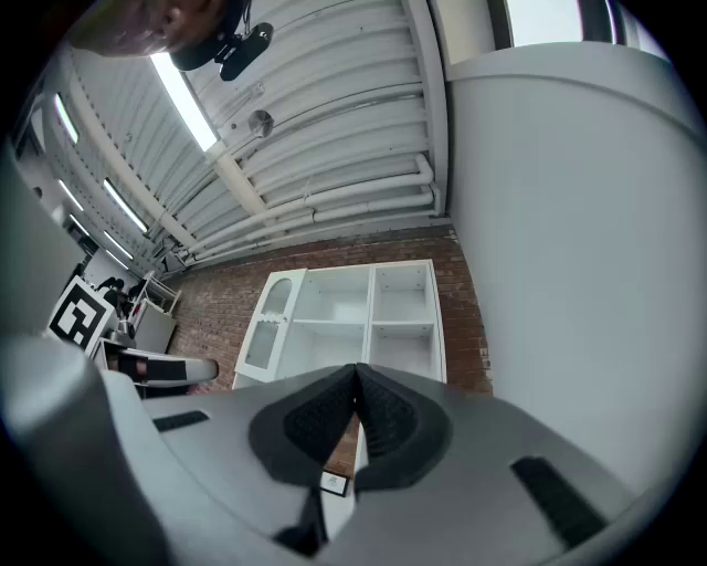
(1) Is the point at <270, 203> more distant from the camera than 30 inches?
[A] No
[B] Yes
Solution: B
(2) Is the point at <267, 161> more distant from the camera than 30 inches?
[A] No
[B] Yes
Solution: B
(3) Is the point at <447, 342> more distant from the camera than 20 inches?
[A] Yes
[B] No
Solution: A
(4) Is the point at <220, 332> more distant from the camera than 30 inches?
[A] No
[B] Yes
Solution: B
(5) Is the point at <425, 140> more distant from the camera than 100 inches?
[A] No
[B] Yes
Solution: A
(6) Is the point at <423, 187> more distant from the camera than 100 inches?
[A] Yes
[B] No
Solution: B
